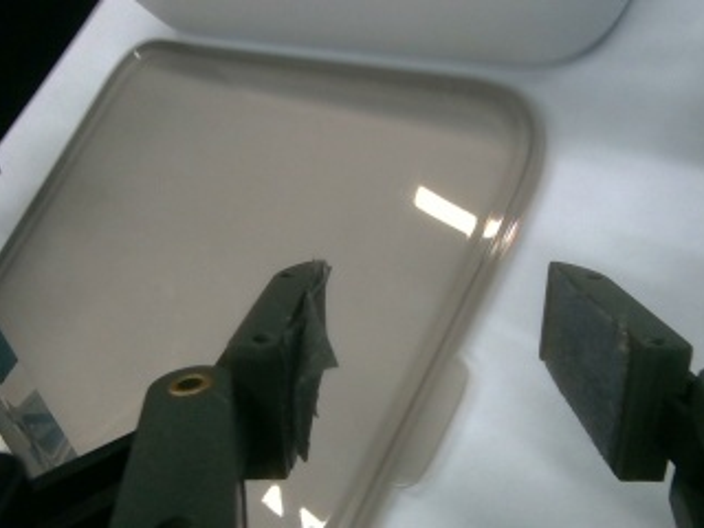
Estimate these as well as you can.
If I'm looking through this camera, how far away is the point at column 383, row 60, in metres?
roughly 0.212 metres

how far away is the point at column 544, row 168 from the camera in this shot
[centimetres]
roughly 15.7 centimetres

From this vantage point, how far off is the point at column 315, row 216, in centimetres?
roughly 20.3 centimetres

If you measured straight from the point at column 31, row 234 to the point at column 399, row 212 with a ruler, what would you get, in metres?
roughly 0.268 metres

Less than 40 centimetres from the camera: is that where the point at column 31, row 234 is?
yes

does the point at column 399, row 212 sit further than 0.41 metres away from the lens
no

